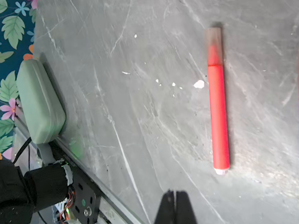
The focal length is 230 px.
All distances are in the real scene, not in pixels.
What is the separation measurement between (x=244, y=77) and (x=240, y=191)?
103 mm

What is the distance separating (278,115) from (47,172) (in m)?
0.38

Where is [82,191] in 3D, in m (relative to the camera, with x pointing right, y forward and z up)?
(-0.108, 0.423, -0.120)

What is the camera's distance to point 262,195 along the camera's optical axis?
21.0 cm

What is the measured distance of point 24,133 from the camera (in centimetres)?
64.1

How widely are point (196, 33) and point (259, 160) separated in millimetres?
134

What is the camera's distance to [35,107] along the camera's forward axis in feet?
1.53

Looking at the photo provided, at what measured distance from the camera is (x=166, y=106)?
0.28 metres

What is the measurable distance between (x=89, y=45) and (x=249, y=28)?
0.912 ft

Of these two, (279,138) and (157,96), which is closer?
(279,138)

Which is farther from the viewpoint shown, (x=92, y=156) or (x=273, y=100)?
(x=92, y=156)

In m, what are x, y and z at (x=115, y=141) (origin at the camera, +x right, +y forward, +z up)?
(-0.049, 0.364, -0.038)

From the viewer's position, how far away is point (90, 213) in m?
0.41

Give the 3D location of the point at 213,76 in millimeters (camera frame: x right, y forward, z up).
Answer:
(63, 215, 33)

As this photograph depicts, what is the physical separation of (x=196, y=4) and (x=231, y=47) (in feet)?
0.20

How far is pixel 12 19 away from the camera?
591 mm

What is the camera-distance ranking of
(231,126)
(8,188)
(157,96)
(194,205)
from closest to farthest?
(231,126) → (194,205) → (157,96) → (8,188)

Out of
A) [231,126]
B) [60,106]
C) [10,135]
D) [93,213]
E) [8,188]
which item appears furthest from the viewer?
[10,135]

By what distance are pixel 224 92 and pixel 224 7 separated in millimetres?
80

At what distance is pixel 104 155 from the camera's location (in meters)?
0.39

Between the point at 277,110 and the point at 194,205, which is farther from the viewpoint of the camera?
the point at 194,205

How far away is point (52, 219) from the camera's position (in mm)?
528

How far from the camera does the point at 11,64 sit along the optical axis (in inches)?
24.88
